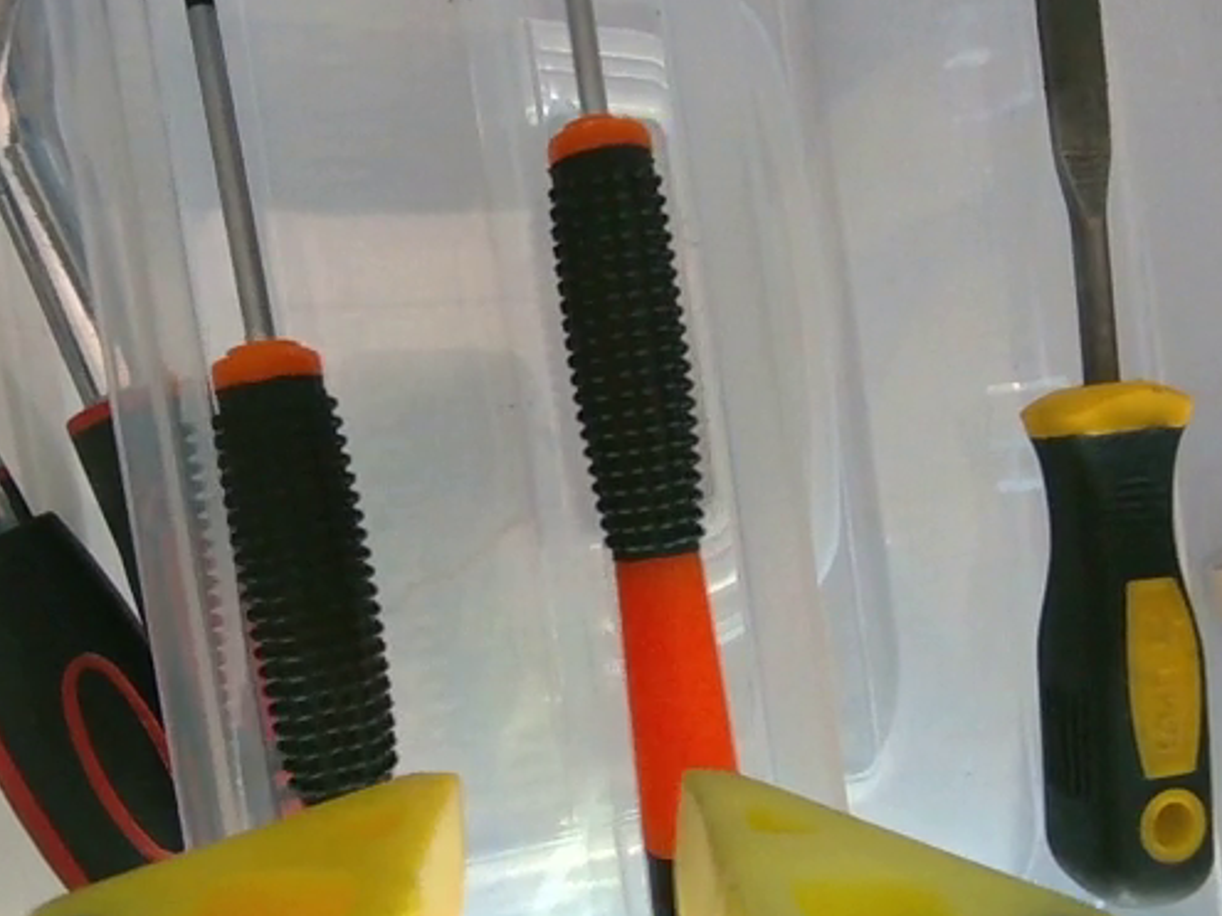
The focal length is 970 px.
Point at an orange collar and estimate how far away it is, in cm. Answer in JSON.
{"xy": [267, 364], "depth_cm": 9.5}
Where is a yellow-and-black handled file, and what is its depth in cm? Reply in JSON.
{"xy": [1119, 650], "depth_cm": 11.0}
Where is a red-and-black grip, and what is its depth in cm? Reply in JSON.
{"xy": [40, 685], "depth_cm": 11.8}
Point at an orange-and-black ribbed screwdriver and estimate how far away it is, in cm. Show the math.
Pixel: (635, 450)
Opposite edges: (585, 452), (700, 437)
Apparent size = √((700 − 585)² + (452 − 437)²) = 116 px
True size ≈ 1.2 cm
Distance = focal length × true size / apparent size = 970 × 1.2 / 116 = 10.0 cm
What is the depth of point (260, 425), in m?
0.095
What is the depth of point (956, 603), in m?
0.242
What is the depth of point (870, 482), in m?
0.236
